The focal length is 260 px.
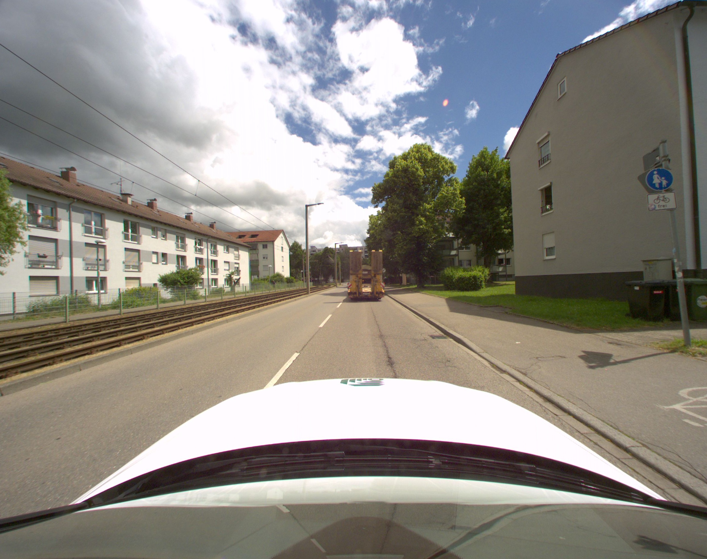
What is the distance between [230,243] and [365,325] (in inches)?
1661

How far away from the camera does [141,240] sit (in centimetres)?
2691

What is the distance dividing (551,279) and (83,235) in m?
33.8

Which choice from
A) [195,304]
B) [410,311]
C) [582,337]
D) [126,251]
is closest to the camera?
[582,337]

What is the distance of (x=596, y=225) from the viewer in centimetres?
1138

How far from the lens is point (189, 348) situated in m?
6.09

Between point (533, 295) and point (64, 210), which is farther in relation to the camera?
point (64, 210)

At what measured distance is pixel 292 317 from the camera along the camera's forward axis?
10838 mm

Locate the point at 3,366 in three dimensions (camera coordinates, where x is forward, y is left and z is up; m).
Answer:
(5.66, 7.60, -1.86)

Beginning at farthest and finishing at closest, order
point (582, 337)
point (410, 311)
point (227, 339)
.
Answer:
point (410, 311) → point (227, 339) → point (582, 337)

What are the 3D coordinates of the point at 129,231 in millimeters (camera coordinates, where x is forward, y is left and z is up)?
(25929, 22386, 4443)

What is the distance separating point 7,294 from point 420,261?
31.9 meters

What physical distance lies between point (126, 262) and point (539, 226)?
3408cm

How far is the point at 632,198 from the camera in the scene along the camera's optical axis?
9.81m

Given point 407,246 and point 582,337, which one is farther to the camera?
point 407,246

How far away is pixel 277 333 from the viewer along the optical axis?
7.70m

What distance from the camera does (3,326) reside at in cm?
928

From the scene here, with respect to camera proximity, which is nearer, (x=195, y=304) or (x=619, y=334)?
(x=619, y=334)

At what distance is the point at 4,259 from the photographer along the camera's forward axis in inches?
505

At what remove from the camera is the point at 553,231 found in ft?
46.1

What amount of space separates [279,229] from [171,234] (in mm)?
43672

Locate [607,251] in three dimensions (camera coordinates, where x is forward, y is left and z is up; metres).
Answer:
(10.93, -10.30, 1.06)

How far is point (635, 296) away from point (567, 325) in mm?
2057
